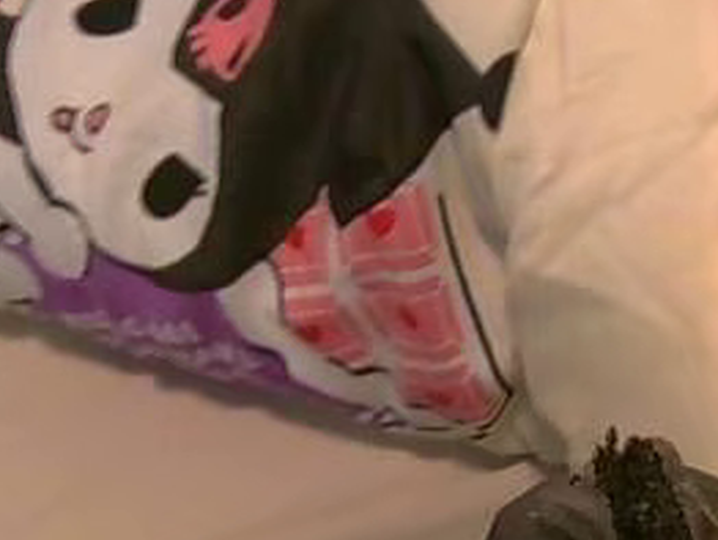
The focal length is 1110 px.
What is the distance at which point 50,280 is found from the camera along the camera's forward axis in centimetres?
34.1

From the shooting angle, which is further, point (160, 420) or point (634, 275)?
point (160, 420)

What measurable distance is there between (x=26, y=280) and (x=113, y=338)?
0.098 ft

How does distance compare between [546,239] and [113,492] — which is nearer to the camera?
[546,239]

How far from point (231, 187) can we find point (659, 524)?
0.762 ft

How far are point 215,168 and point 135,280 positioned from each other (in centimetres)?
4.4

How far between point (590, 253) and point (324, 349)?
0.096m

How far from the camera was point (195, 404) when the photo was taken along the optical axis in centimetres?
36.8

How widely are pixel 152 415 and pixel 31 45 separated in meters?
0.117

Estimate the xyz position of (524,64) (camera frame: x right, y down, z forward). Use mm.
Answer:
(37, -45, 248)

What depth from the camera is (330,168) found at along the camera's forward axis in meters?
0.287

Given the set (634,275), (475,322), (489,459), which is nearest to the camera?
(634,275)

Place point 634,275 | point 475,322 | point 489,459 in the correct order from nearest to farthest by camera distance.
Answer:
point 634,275
point 475,322
point 489,459

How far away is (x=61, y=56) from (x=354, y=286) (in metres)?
0.110

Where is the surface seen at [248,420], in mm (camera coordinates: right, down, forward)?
(-35, 49, 361)

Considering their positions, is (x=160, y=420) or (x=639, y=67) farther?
(x=160, y=420)

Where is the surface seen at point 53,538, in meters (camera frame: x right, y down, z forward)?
(-0.096, 0.085, 0.356)

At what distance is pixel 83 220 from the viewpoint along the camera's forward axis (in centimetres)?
32.3

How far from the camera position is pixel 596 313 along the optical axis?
0.781 feet

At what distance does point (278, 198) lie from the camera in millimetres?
296

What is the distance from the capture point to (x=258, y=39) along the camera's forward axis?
0.298m

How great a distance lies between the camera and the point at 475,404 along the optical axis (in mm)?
300

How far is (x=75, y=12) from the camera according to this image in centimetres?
33.4
